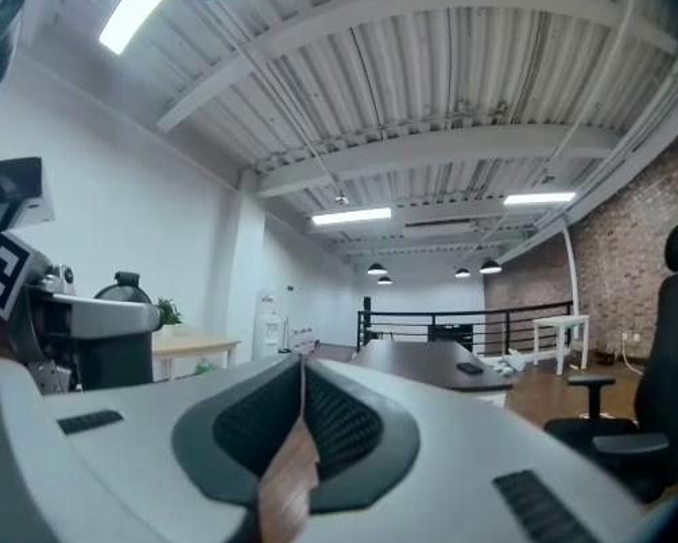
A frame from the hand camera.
What's the camera's distance to pixel column 178, row 333? Answer: approximately 1.31 m
I'm trying to figure out if pixel column 251, row 97 or pixel column 330, row 247 is closer to the camera. Which? Answer: pixel column 251, row 97
Give an estimate of the distance between pixel column 355, row 197 and pixel column 241, row 189. Answer: approximately 2.09 m
